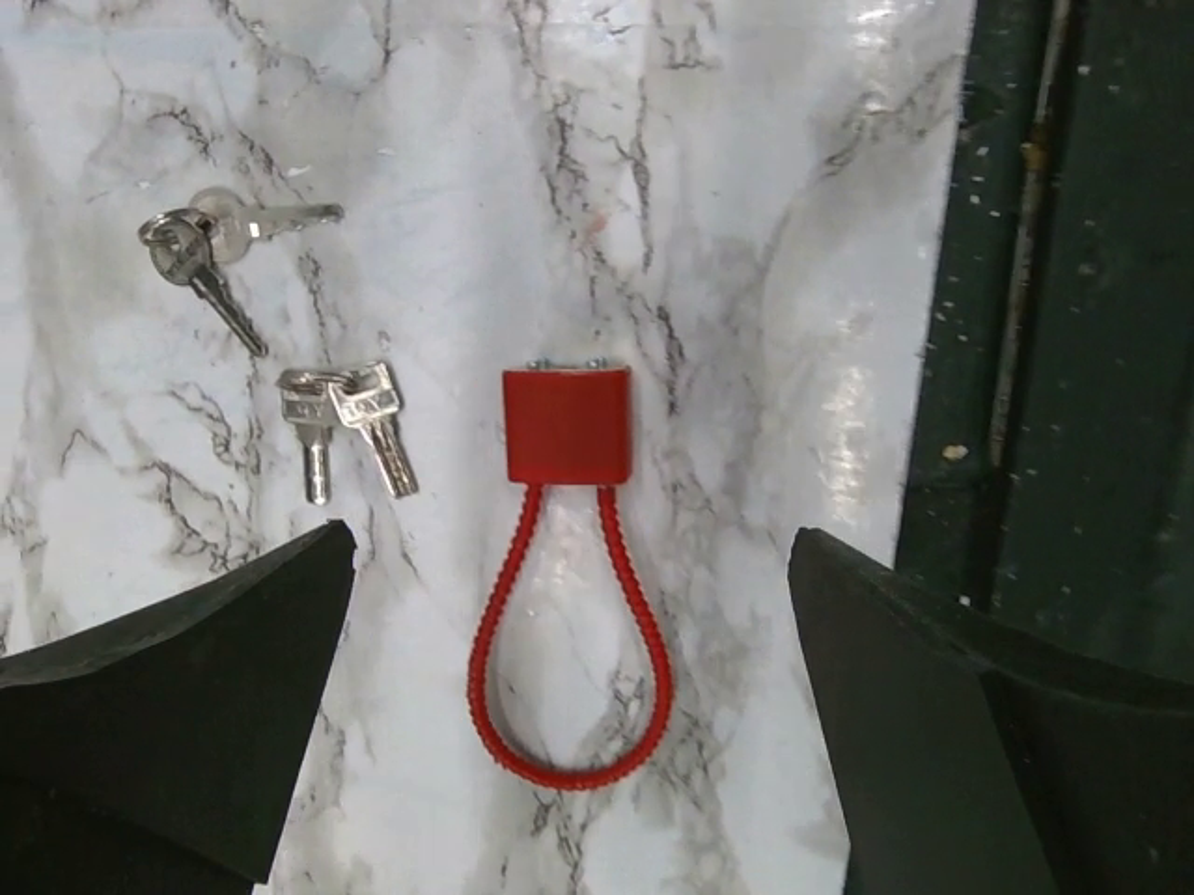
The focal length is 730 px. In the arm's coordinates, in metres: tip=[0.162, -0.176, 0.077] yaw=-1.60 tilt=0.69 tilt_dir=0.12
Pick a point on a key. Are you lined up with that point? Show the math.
Key: pixel (366, 405)
Where the gripper would land if it went straight down: (599, 492)
Gap right in the image ≈ -0.069 m
Gap up in the image ≈ 0.021 m
Image right, in the arm's axes = (cos(yaw), sin(yaw)) = (cos(-1.60), sin(-1.60)) = (-0.029, -1.000)
Image up, in the arm's axes = (-sin(yaw), cos(yaw)) = (1.000, -0.029)
Move = gap right × image right + gap up × image up = -0.069 × (-0.029, -1.000) + 0.021 × (1.000, -0.029) = (0.023, 0.068) m
New position = tip + move = (0.162, -0.176) + (0.023, 0.068) = (0.185, -0.108) m
Length of the move = √(0.023² + 0.068²) = 0.072 m
Lined up (within 0.02 m)? 0.072 ≥ 0.02, so no
